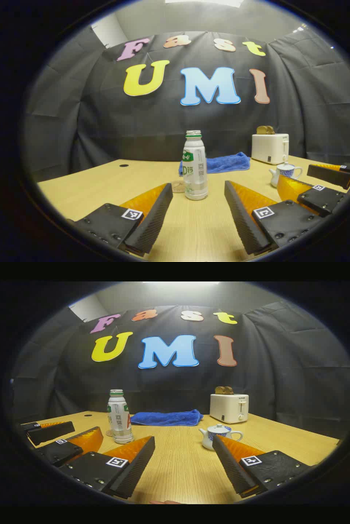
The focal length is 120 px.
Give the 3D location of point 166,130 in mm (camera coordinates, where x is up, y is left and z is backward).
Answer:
(1, 53, -712)

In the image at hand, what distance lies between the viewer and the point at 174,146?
712 mm

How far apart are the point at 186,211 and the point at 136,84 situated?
2.721ft

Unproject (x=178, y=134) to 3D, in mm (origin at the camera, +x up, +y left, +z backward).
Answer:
(-26, -22, -702)

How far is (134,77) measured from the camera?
2.417 ft

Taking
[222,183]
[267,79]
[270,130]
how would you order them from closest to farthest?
[222,183] < [270,130] < [267,79]

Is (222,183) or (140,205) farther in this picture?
(222,183)

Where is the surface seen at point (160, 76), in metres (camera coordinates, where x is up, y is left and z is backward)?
(0.406, 0.114, -0.710)

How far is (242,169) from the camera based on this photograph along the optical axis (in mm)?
440

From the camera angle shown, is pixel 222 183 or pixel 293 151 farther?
pixel 293 151

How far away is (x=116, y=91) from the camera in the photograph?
756mm

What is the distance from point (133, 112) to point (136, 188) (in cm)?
54.1

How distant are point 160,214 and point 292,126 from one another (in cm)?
102.7

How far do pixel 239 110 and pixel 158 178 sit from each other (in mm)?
630

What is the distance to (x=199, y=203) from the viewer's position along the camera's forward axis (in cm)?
25.3

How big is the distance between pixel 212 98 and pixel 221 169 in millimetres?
464

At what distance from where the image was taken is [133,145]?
75.5 centimetres

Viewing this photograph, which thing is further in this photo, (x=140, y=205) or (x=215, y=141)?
(x=215, y=141)

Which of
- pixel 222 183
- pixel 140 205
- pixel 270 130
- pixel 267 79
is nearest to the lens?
pixel 140 205

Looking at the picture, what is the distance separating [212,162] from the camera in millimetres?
515

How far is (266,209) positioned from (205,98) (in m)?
0.690

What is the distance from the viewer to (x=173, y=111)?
0.699 metres

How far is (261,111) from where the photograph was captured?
24.58 inches
